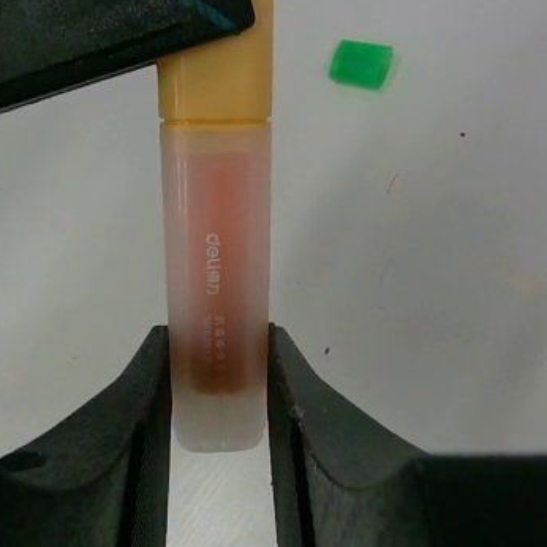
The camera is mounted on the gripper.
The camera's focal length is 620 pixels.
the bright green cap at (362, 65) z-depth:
13.9 in
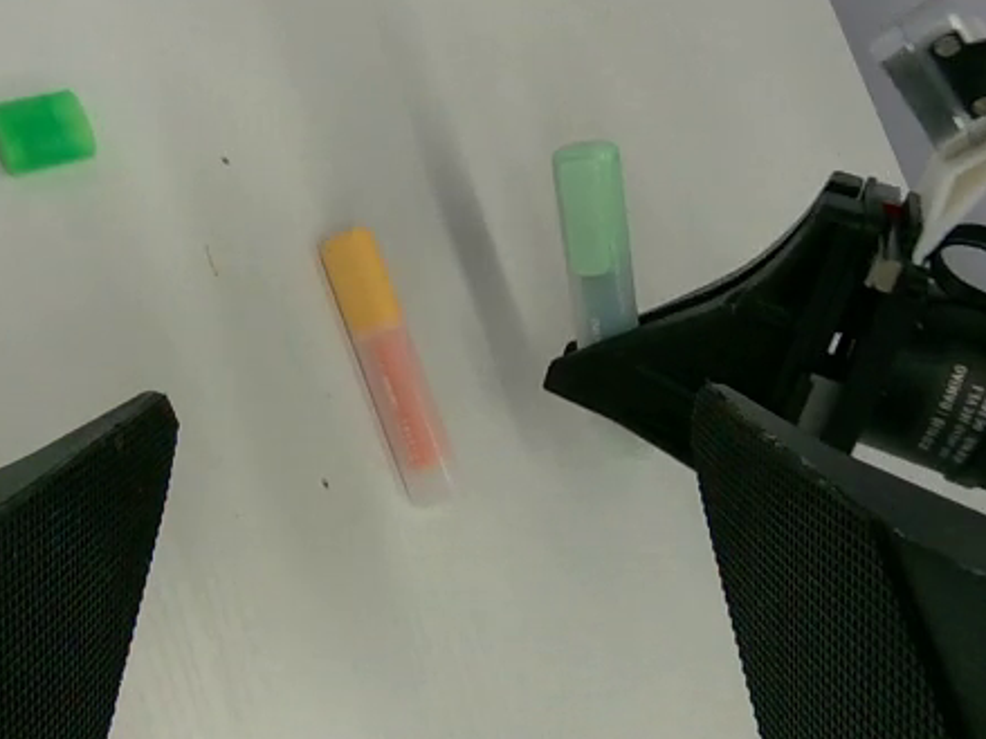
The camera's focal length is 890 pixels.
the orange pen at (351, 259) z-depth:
14.3 in
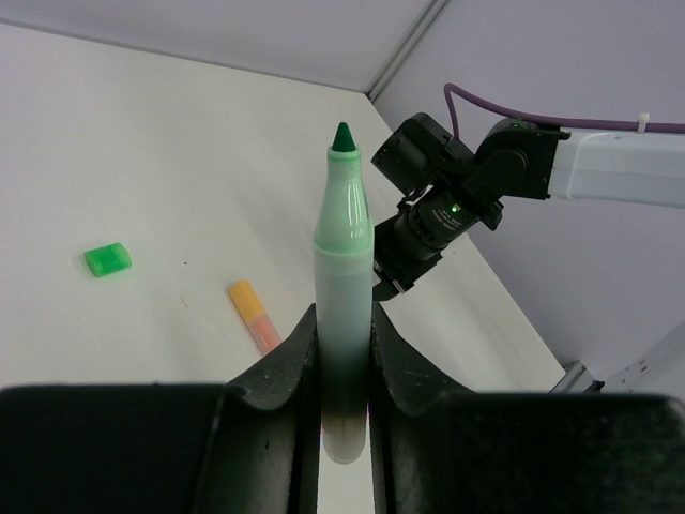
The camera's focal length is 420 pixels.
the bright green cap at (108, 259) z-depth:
14.8 in
